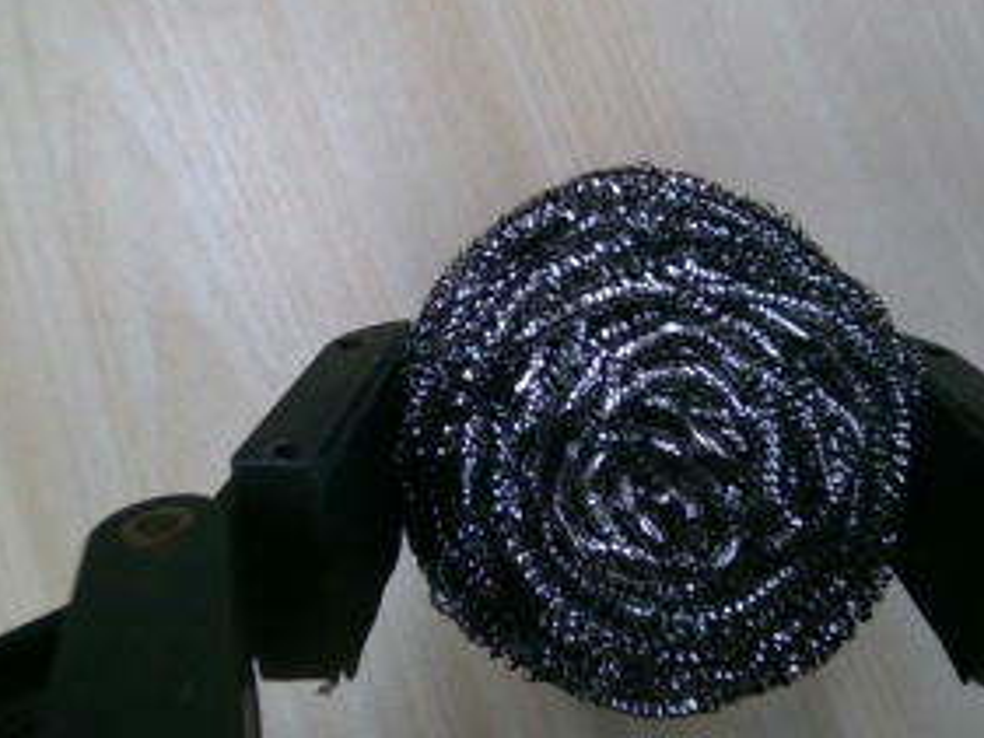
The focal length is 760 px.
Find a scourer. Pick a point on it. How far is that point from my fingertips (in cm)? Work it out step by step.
Where the fingertips would meet: at (615, 362), depth ≈ 11.2 cm
Scourer: at (663, 375), depth ≈ 7.1 cm
Ahead = object depth - fingertip depth = 7.1 - 11.2 = -4.1 cm
Right of the fingertips ≈ 0.1 cm
Down from the fingertips ≈ -0.1 cm
Straight-line distance = √(ahead² + right² + down²) = √((-4.1)² + 0.1² + (-0.1)²) = 4.1 cm
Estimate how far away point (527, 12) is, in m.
0.129
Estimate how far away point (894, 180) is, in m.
0.127
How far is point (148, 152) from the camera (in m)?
0.130
